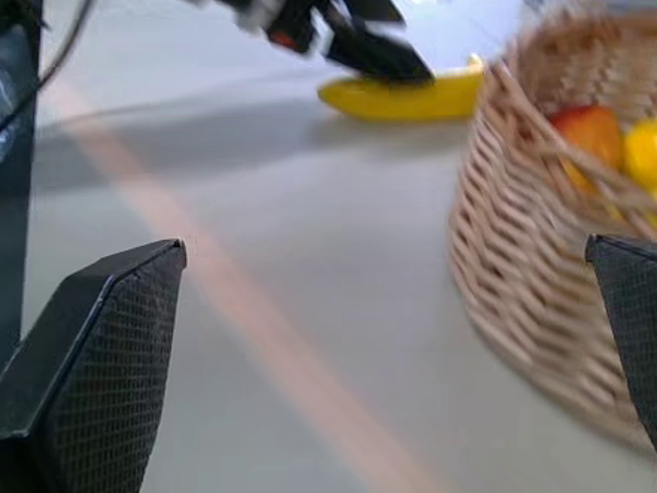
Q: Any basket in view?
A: yep
